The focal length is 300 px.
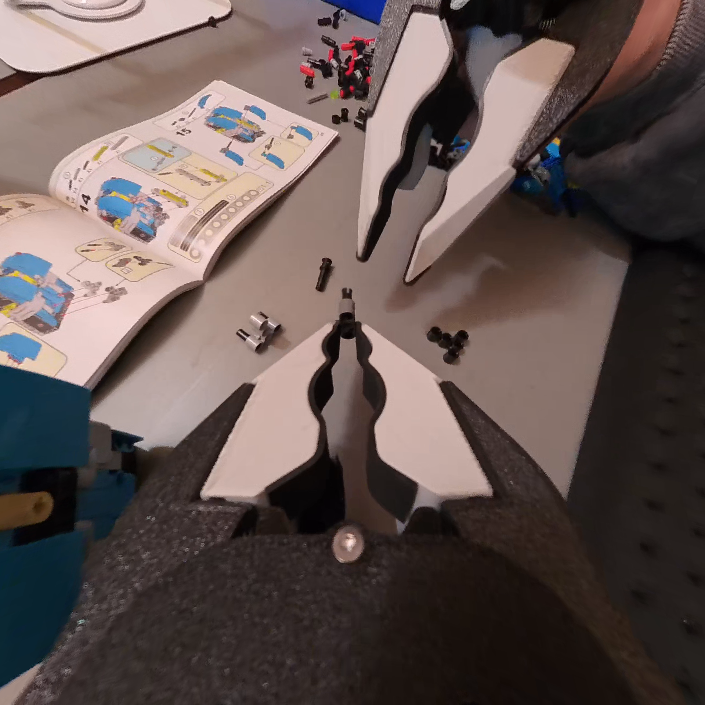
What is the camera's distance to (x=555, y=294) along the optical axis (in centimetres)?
22.2

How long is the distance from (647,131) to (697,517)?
22.9cm

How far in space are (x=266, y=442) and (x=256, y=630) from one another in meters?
0.04

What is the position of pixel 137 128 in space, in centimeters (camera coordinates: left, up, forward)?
(16.6, 17.3, 22.8)

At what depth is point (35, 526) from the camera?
0.08 m

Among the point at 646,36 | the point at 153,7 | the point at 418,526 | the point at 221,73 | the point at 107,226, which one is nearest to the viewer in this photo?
the point at 418,526

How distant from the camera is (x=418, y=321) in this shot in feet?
0.66

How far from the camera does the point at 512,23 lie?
0.394 feet

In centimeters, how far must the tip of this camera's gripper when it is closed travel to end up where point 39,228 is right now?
19.7

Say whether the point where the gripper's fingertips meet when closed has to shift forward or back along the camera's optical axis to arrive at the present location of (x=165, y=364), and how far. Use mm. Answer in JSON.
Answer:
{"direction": "forward", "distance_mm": 19}

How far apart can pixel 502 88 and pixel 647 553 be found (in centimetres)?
21.7

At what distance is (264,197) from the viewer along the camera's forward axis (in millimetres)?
214

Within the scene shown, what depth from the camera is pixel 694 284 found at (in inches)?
8.33

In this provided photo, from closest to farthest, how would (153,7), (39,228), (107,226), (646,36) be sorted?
(646,36), (39,228), (107,226), (153,7)

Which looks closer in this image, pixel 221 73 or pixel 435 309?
pixel 435 309

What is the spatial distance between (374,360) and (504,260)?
7.13 inches

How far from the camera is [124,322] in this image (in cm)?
16.2

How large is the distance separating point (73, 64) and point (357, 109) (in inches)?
9.85

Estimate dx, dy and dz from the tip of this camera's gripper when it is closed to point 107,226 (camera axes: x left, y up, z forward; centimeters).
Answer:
(16.5, 7.0, 4.6)

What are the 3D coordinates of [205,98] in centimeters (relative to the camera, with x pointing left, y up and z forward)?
(13.0, 22.4, 26.1)

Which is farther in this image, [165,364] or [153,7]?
[153,7]

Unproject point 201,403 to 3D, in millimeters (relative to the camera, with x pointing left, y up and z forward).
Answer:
(85, -29, 166)

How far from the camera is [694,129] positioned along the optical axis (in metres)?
0.18

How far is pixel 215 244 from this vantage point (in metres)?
0.19

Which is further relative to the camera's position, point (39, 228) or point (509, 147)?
point (39, 228)

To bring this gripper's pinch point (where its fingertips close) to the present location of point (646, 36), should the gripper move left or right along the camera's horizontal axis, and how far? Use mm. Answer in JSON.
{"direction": "right", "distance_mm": 143}

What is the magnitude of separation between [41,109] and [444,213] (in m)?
0.34
